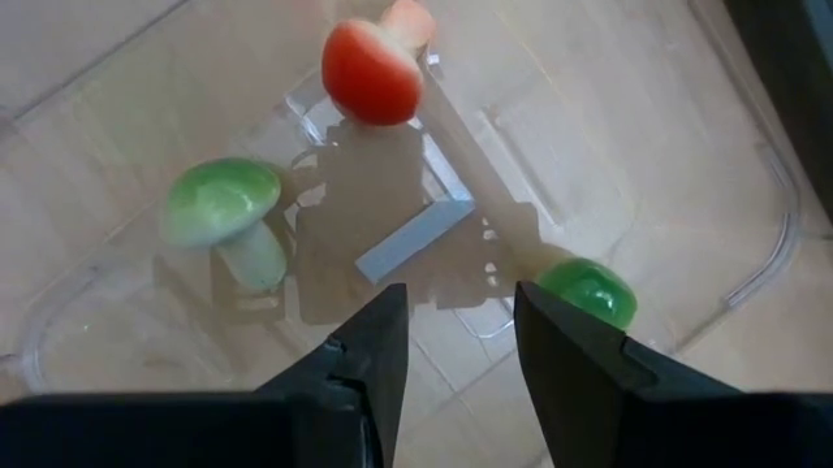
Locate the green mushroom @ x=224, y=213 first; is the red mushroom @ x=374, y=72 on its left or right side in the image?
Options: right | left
right
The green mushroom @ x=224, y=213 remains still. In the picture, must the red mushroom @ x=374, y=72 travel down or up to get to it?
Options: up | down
down
